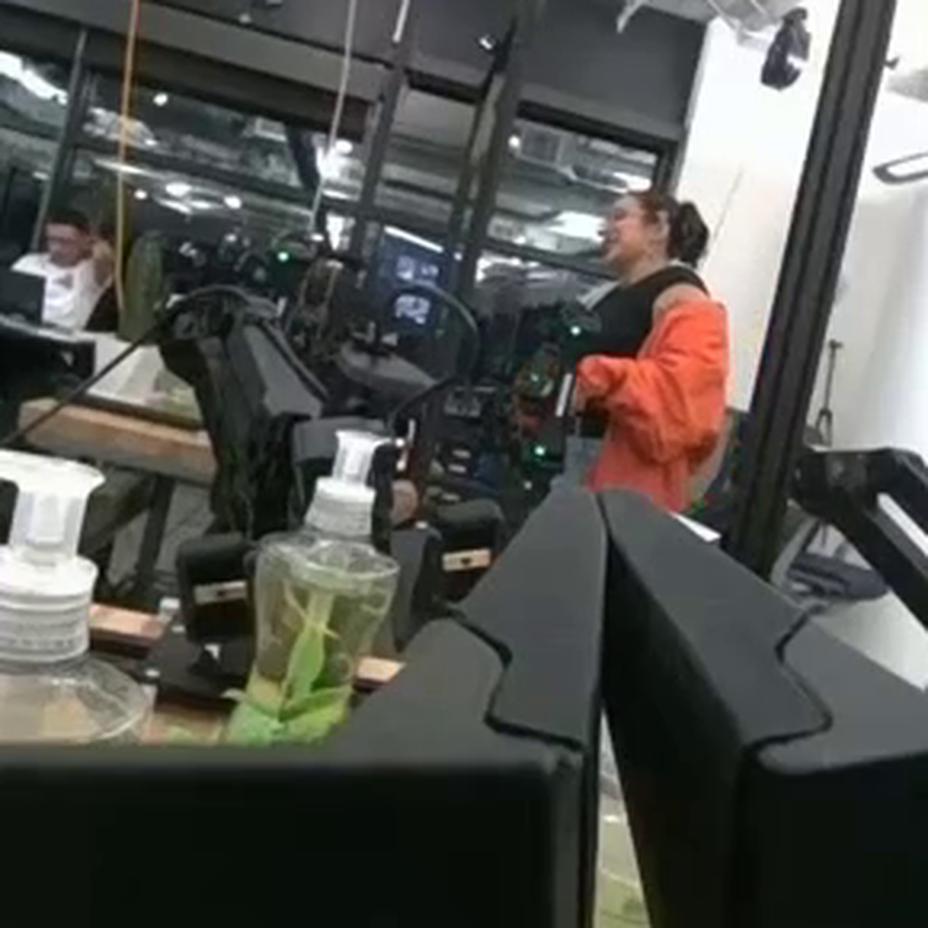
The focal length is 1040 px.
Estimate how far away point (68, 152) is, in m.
4.274
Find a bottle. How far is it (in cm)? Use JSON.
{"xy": [324, 577], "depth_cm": 44.0}
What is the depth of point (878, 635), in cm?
372.4
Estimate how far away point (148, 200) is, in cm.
431.0
